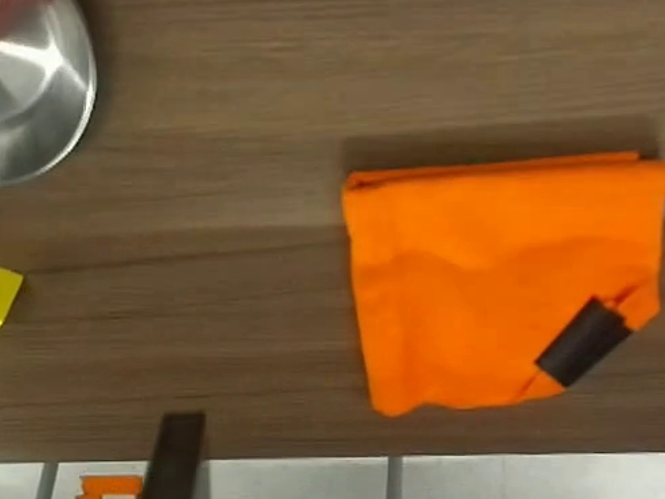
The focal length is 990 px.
Q1. Say whether the surface at <182, 163> is located less than 900 mm from the camera that shot this. Return a boolean.
A1. True

Q2. Figure out whether the surface at <83, 42> or the surface at <564, 335> is nearer the camera.
A2. The surface at <83, 42>.

Q3. Say the depth of the surface at <359, 418>.
A3. Approx. 575 mm.

Q4. Taking depth into account, what's the distance between the surface at <27, 57> and the surface at <210, 257>?
A4. Approx. 133 mm.

